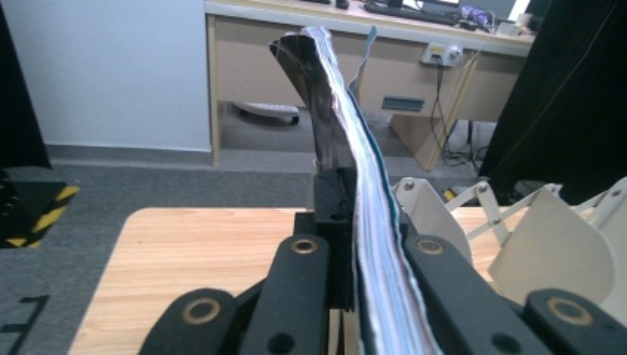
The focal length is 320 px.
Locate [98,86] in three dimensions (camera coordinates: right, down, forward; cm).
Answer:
(-90.1, -38.0, 133.4)

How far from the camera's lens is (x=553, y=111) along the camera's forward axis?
1.328 meters

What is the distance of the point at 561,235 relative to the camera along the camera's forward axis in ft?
0.983

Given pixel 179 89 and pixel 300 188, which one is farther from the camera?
pixel 300 188

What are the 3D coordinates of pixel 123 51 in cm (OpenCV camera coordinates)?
(-75.4, -50.2, 126.5)

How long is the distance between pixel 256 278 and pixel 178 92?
49.29 inches

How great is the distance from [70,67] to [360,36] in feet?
3.919

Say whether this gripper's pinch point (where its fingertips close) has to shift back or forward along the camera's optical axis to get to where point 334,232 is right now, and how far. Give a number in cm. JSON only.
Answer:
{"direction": "back", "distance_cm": 3.2}

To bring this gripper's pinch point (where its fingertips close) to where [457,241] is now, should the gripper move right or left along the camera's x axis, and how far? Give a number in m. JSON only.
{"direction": "right", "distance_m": 0.100}

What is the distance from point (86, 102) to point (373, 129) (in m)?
1.648

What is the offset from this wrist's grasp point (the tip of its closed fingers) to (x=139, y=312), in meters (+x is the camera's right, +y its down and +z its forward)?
(-0.177, 0.124, 0.193)

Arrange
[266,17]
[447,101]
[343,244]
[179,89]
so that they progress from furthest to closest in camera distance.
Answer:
[447,101] > [179,89] > [266,17] > [343,244]

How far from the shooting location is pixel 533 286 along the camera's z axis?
330 mm

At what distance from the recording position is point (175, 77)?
4.431ft

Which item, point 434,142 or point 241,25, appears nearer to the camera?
point 241,25

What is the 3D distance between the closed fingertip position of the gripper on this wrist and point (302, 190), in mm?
1431

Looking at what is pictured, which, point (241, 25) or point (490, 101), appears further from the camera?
point (490, 101)

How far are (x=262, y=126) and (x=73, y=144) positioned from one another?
0.978 metres

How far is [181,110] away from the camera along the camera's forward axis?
4.717 ft

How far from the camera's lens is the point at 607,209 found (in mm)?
352

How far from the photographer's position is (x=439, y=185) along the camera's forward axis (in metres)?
1.774

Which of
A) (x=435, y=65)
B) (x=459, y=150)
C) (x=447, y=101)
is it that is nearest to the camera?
(x=435, y=65)

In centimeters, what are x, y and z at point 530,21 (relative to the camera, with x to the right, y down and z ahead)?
(127.7, -91.4, 186.5)

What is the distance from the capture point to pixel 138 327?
294 millimetres

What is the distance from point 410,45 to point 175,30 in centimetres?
99.7

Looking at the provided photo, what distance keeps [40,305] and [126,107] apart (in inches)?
32.59

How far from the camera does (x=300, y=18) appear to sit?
128.8 centimetres
